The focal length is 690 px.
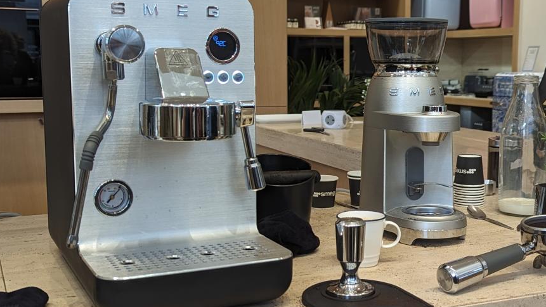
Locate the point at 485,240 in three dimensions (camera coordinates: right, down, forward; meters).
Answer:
(0.36, 0.15, 1.16)

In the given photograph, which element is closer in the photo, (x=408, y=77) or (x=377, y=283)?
(x=377, y=283)

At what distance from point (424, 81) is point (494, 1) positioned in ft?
13.8

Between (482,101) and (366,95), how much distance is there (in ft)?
13.5

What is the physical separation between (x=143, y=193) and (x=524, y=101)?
0.87m

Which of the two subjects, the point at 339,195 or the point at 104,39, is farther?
the point at 339,195

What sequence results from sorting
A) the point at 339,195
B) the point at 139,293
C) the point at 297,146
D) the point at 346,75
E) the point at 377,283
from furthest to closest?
1. the point at 346,75
2. the point at 297,146
3. the point at 339,195
4. the point at 377,283
5. the point at 139,293

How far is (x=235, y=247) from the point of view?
887mm

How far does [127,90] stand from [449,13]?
486cm

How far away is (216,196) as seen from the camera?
36.8 inches

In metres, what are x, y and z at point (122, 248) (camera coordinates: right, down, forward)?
(-0.19, 0.12, 0.89)

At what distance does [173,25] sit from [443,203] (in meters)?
0.60

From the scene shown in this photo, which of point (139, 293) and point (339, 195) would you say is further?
point (339, 195)

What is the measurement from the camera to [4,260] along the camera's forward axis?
3.56ft

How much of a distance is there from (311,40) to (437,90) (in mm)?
3826

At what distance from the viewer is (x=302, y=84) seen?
13.3 ft

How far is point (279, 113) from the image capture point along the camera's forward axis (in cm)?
384

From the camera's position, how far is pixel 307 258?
107 cm

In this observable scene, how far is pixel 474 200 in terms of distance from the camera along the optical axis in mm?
1433

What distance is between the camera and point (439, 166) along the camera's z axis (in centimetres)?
119

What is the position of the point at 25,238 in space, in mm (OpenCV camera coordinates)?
(-429, 147, 1221)

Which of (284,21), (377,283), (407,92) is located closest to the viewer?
(377,283)

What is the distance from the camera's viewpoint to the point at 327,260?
105 centimetres
